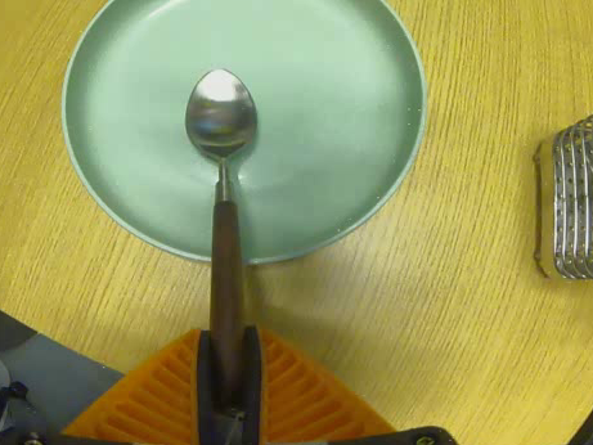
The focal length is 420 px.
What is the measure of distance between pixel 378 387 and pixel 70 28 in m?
0.33

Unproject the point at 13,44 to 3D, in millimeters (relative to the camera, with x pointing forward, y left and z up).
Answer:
(234, 207, 149)

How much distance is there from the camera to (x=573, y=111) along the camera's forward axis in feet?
0.79

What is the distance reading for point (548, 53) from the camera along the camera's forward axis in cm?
24.6

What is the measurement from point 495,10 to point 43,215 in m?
0.35

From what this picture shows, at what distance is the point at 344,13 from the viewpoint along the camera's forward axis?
0.23 metres

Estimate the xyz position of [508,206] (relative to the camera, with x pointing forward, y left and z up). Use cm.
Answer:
(23.0, -12.8, 0.7)

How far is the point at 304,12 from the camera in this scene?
0.774 ft

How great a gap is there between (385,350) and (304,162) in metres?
0.13

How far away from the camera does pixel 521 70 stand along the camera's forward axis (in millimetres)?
243

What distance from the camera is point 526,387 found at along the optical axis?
0.710 ft

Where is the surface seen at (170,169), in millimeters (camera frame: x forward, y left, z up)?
(223, 69, 33)

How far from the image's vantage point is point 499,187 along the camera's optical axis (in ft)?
0.76

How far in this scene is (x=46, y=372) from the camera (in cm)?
94.1

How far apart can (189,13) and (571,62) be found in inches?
11.11

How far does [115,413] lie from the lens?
0.09 metres

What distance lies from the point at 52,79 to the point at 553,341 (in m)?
0.38

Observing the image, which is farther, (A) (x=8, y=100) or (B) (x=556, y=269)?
(A) (x=8, y=100)

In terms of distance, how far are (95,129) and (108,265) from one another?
9.1cm
